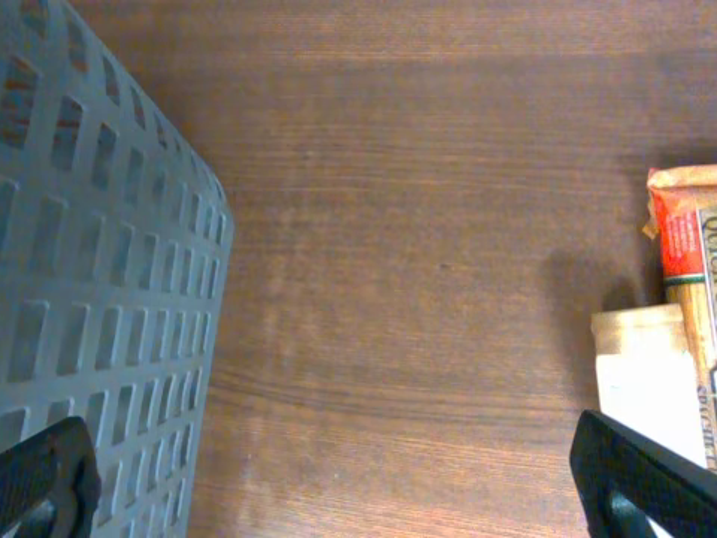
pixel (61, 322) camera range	6.9 inches
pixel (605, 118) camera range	13.8 inches
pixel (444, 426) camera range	13.3 inches
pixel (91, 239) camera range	7.5 inches
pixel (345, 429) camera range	13.7 inches
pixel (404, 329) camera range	13.8 inches
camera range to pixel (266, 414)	14.1 inches
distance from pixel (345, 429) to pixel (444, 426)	2.7 inches
